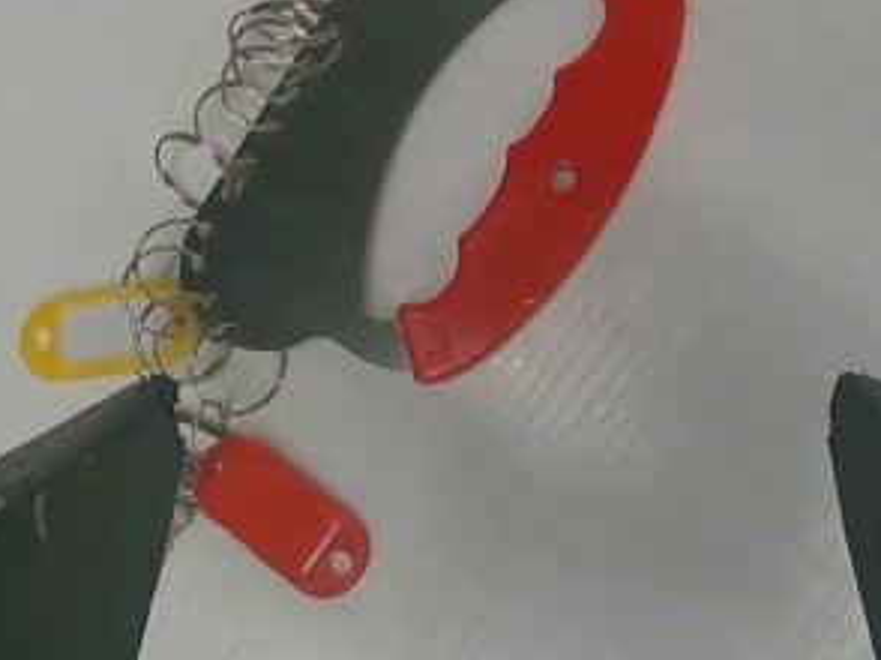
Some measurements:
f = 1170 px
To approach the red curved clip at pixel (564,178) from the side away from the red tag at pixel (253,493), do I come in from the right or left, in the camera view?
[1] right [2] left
[1]

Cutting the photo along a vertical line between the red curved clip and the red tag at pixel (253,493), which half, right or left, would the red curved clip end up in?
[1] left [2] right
[2]

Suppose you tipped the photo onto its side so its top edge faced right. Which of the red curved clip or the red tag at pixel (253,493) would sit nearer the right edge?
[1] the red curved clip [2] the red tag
[1]

